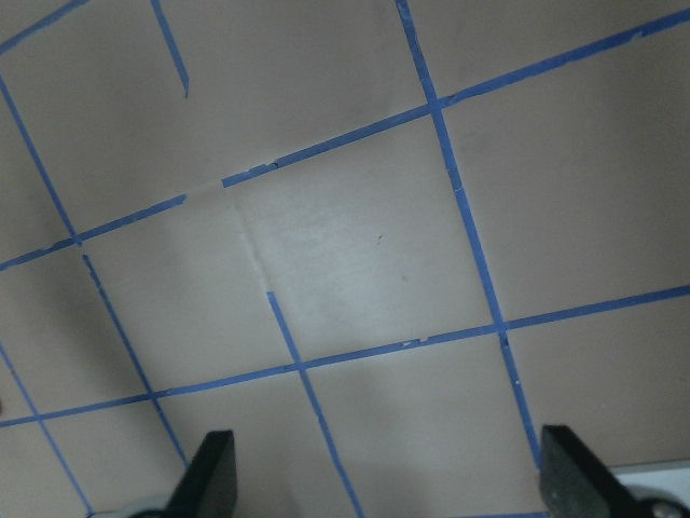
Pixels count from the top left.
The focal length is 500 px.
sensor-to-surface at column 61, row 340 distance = 71.9 centimeters.
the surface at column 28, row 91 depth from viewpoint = 60.1 centimeters.
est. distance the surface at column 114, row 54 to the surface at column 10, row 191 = 25.5 centimeters.
